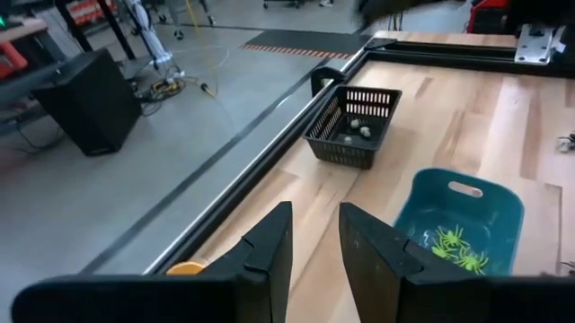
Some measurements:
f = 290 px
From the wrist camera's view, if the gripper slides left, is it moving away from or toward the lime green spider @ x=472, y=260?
away from

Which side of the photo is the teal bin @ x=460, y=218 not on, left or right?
left

